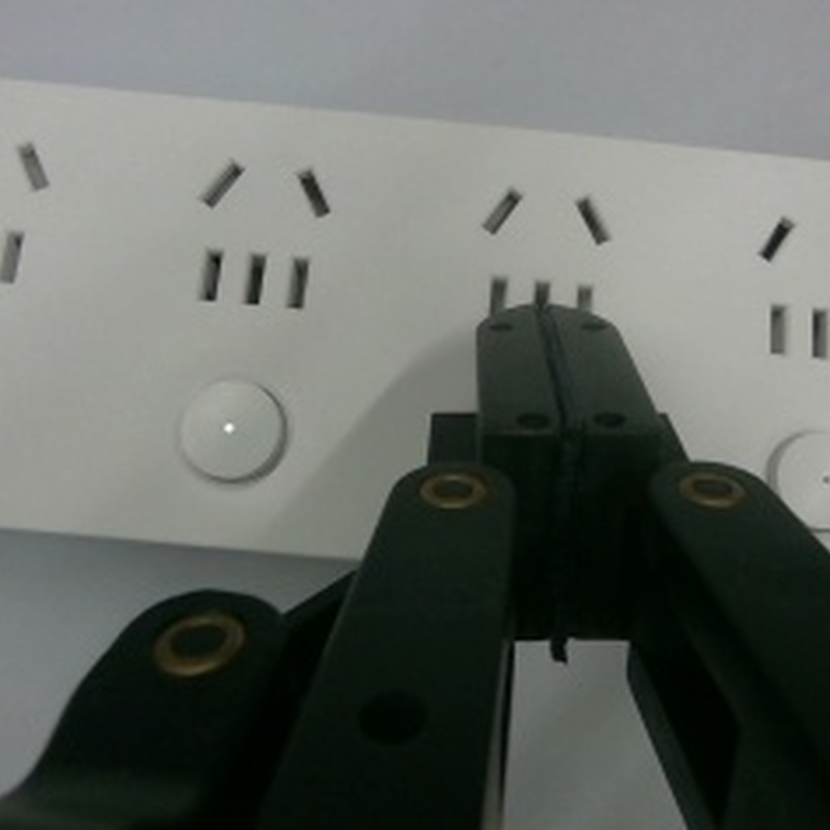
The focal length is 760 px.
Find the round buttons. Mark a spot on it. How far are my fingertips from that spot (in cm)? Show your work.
Where the fingertips would meet: pixel (520, 377), depth: about 10.8 cm
Round buttons: pixel (232, 425), depth: about 10.7 cm
Forward = object depth - fingertip depth = 10.7 - 10.8 = -0.1 cm
Right of the fingertips: about -4.1 cm
Down from the fingertips: about 0.7 cm
Straight-line distance = sqrt(forward^2 + right^2 + down^2) = sqrt((-0.1)^2 + (-4.1)^2 + 0.7^2) = 4.2 cm
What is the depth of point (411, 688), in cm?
5.5
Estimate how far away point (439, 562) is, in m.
0.067
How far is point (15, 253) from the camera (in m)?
0.113
